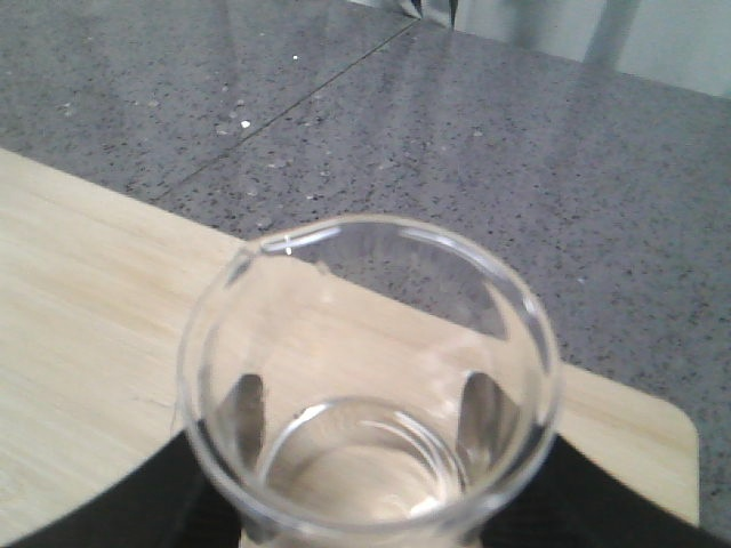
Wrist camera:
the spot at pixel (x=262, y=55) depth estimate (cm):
37
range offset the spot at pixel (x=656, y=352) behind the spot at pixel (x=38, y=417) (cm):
6
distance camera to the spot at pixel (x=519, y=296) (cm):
13
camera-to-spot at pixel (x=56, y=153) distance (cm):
26
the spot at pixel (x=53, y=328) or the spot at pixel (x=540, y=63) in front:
spot at pixel (x=53, y=328)
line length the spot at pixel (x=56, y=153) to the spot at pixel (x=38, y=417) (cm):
16
